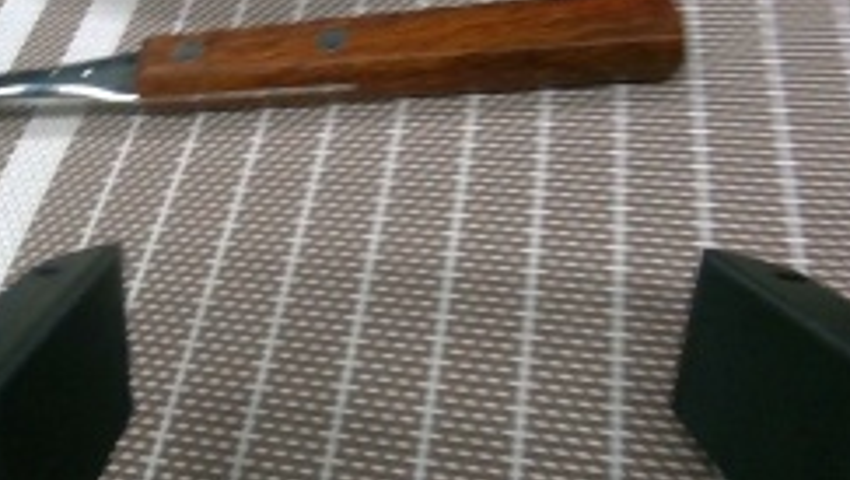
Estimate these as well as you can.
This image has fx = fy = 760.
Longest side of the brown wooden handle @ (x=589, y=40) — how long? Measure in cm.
9.6 cm.
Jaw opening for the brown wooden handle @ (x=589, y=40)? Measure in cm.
1.5 cm.
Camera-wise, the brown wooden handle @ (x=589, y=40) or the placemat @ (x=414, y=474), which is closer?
The placemat.
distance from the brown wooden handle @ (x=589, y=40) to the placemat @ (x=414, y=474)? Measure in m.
0.079 m.
